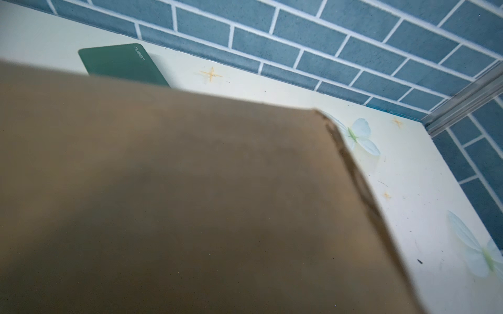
1. where's the dark green case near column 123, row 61 from the tool tip, lateral vertical and depth
(1) 15.7 centimeters right / 9.5 centimeters down / 18.3 centimeters forward (2) 15.7 centimeters left / 9.5 centimeters down / 18.3 centimeters forward (3) 15.7 centimeters right / 9.5 centimeters up / 18.3 centimeters forward (4) 15.7 centimeters left / 9.5 centimeters up / 18.3 centimeters forward
4
